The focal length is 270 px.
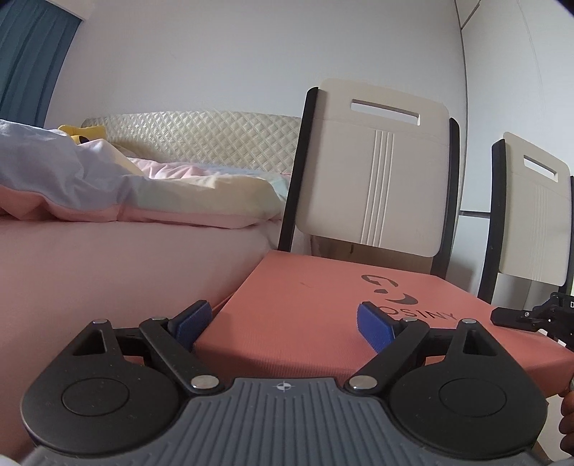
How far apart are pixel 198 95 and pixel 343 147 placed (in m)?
1.243

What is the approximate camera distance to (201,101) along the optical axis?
4.373 feet

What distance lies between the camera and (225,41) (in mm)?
1283

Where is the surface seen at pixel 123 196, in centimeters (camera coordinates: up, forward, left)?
(5.4, 28.6, 19.7)

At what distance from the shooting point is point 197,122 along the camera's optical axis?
4.158ft

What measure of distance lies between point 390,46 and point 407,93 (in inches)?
43.79

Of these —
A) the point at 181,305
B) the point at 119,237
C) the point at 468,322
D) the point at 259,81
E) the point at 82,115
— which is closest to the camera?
the point at 468,322

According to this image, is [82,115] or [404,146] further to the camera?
[82,115]

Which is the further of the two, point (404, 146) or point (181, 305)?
point (404, 146)

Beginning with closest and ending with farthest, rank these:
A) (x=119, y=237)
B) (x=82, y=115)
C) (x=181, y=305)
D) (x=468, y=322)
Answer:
(x=468, y=322) → (x=181, y=305) → (x=119, y=237) → (x=82, y=115)

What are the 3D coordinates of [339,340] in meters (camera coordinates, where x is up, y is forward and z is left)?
(-0.052, 0.132, -0.029)

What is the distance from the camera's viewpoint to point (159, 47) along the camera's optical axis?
1.350 meters

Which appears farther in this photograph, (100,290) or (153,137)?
(153,137)

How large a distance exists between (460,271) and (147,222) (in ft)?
4.320

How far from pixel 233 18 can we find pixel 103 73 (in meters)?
1.108

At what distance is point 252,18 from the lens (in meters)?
1.244

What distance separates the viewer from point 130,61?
4.570ft

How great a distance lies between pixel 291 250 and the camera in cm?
51.1

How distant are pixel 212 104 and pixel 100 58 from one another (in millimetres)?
1358

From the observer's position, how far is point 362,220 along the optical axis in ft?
1.543

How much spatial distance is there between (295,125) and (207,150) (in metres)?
0.452

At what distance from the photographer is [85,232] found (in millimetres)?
220

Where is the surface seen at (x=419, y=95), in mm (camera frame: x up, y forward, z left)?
(784, 1157, -734)
